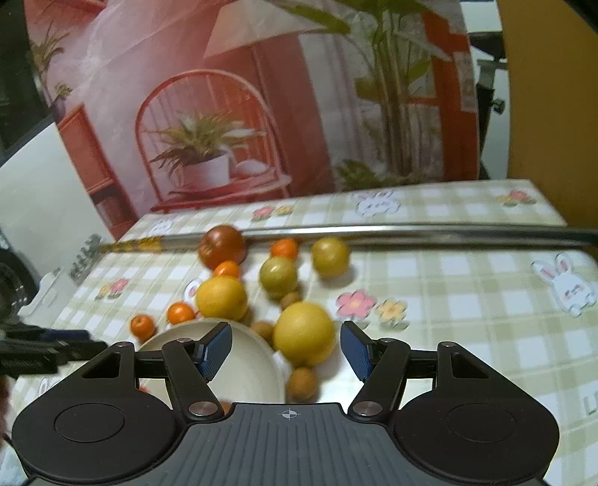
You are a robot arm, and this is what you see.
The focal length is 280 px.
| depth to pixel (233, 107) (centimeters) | 59.0 |
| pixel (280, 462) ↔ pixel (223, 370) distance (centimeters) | 23.7 |
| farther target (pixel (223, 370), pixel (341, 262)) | pixel (341, 262) |
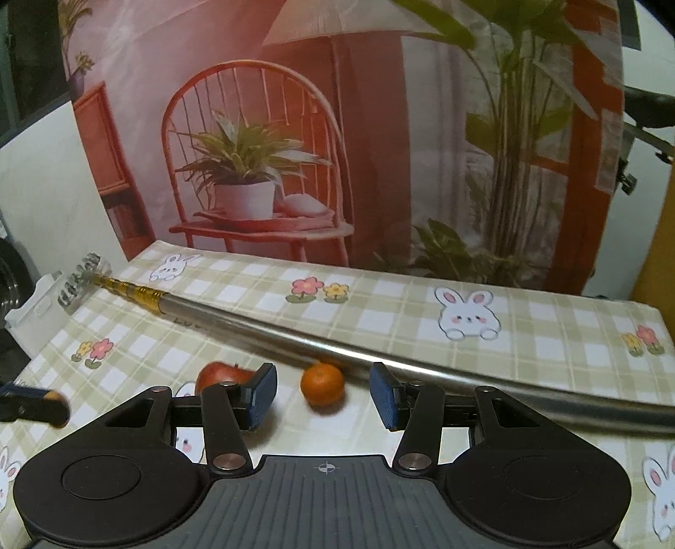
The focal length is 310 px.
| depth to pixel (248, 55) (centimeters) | 41.5 |
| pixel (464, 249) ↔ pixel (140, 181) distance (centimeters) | 75.3 |
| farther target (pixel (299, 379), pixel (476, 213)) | pixel (476, 213) |
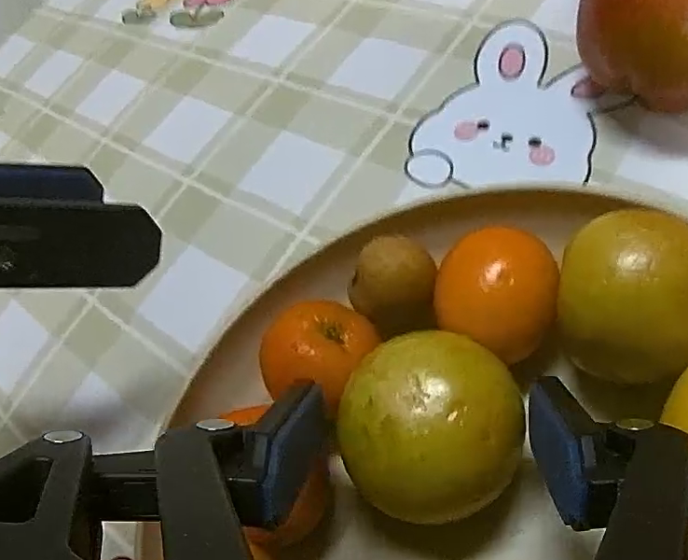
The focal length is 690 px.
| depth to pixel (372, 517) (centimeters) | 19.0 |
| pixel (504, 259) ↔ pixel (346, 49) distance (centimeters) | 16.1 |
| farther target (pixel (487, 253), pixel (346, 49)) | pixel (346, 49) |
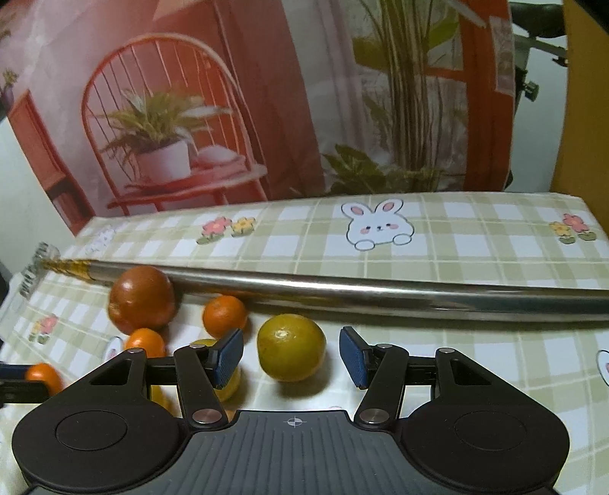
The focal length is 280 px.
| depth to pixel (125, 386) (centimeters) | 6.2 |
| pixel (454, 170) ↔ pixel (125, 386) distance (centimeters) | 56.3 |
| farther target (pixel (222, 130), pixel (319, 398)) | pixel (222, 130) |
